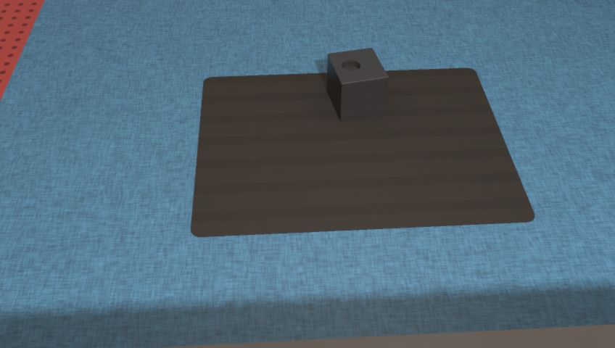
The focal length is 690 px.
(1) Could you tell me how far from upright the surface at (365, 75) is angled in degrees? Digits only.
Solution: 90
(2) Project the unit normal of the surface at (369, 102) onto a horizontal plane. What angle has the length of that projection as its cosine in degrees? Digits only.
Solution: 0
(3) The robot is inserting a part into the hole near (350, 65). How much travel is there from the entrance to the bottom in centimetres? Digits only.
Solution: 1
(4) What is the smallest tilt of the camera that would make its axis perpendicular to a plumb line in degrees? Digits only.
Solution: 43
